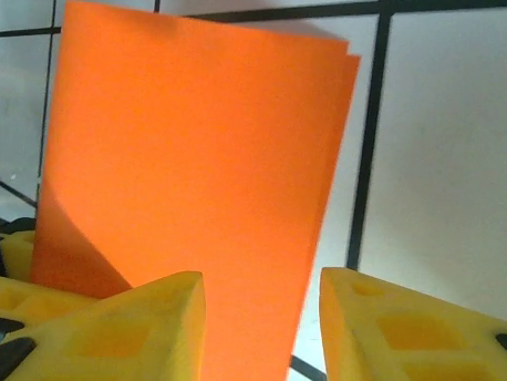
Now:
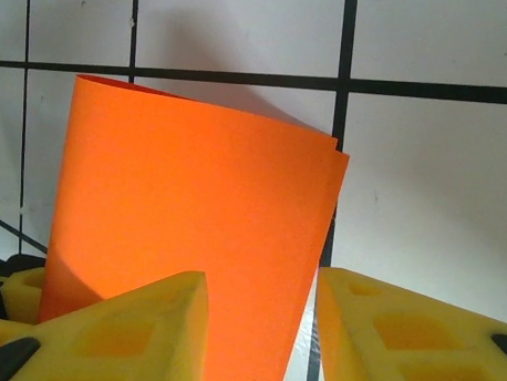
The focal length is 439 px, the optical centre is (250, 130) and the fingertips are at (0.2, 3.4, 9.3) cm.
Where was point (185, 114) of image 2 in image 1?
[189, 37]
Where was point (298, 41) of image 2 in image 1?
out of view
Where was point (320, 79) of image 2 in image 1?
[359, 4]
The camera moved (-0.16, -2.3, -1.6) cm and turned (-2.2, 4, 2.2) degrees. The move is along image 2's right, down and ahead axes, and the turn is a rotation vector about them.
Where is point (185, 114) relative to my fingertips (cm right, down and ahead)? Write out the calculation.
In image 1: (189, 37)
Lens distortion: small
With the camera's turn undone = (189, 37) rotated by (2.2, -4, -2.2) degrees = (153, 21)
Shift in y = 21 - 114 = -93 px
Pixels from centre = 21 - 130 = -109 px
Depth = (focal length · move down - pixels from centre · move ahead) / shift = (439 · (-2.3) - (-109) · (-1.6)) / (-93) = (-1009.7 - 174.4) / (-93) = -1184.1 / (-93) = 12.7 cm
Right of the camera = (x - centre x) · depth / focal length = (185 - 250) · 12.7 / 439 = -1.9 cm
Down from the camera = (y - centre y) · depth / focal length = (114 - 130) · 12.7 / 439 = -0.5 cm
Offset = (right, down, depth) - fingertips = (-1.9, -0.5, 12.7) - (0.2, 3.4, 9.3) = (-2.1, -3.9, 3.4) cm
Would the fingertips close on that exact spot? no
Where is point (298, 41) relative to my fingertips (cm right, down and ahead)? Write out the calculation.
In image 1: out of view, so can't triangulate
Estimated depth ≈ 13.5 cm
Right of the camera = (x - centre x) · depth / focal length = (298 - 250) · 13.5 / 439 = 1.5 cm
Down from the camera = (y - centre y) · depth / focal length = (41 - 130) · 13.5 / 439 = -2.7 cm
Offset = (right, down, depth) - fingertips = (1.5, -2.7, 13.5) - (0.2, 3.4, 9.3) = (1.3, -6.1, 4.2) cm
Would the fingertips close on that exact spot? no
